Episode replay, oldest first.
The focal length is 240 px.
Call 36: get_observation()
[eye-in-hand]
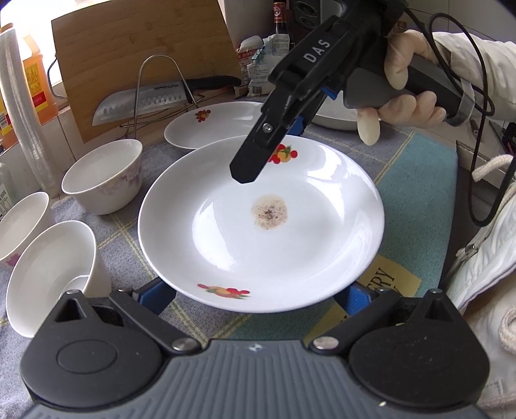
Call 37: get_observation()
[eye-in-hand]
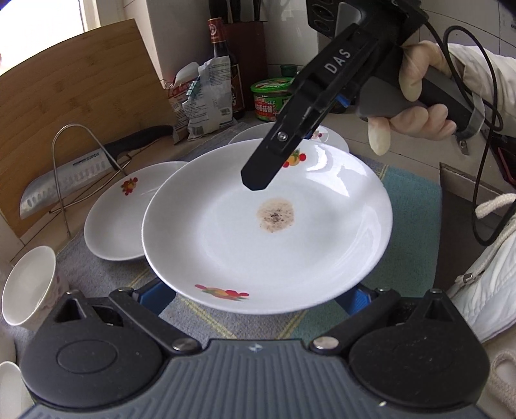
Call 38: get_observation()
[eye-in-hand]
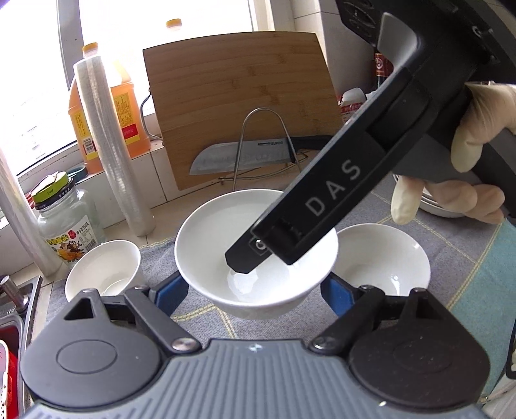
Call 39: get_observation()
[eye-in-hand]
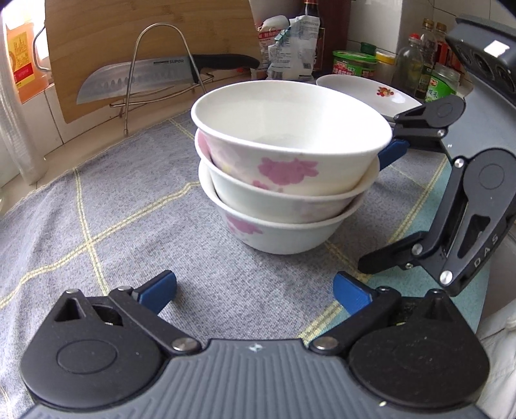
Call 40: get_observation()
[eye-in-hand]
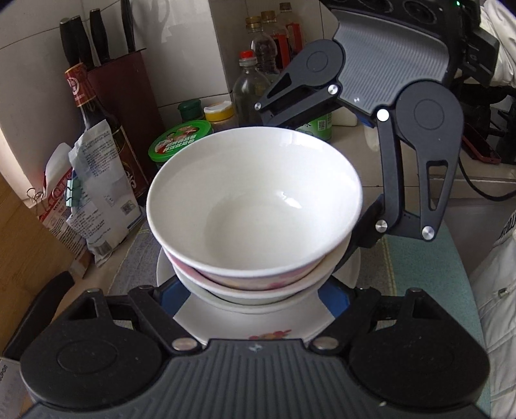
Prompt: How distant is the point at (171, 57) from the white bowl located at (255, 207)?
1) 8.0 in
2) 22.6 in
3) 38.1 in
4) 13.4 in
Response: 4)

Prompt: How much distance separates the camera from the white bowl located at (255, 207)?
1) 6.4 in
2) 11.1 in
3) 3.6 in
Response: 1)

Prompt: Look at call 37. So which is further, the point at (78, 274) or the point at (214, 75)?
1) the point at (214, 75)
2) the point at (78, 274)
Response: 1)

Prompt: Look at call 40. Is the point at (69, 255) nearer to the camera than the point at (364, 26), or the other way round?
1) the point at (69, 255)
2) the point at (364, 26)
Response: 2)

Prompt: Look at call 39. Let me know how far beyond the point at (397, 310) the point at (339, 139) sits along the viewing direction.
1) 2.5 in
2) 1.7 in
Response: 1)

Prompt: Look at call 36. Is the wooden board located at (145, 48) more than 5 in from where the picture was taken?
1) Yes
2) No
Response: 1)

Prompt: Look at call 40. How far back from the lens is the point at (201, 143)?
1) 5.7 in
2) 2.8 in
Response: 1)

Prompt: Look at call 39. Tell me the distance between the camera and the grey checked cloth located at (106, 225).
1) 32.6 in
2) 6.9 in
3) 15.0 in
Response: 2)

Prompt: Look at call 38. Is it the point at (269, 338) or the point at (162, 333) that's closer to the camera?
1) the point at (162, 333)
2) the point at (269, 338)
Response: 1)

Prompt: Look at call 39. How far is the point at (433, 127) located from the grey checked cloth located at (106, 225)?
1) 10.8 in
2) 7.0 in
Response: 1)

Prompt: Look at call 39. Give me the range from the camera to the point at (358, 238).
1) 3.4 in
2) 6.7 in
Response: 2)

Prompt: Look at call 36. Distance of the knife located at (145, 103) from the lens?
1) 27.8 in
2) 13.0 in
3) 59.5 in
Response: 2)

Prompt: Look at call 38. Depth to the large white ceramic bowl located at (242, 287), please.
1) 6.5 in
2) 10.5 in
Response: 1)

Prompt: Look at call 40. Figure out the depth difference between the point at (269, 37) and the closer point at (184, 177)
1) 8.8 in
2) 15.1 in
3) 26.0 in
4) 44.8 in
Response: 1)

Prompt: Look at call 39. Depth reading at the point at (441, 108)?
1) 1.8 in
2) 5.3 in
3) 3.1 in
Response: 2)

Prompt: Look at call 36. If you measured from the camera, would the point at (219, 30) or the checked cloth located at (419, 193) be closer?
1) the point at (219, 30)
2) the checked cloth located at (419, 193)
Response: 2)

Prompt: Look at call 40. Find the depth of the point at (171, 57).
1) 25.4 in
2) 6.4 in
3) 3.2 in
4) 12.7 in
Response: 4)

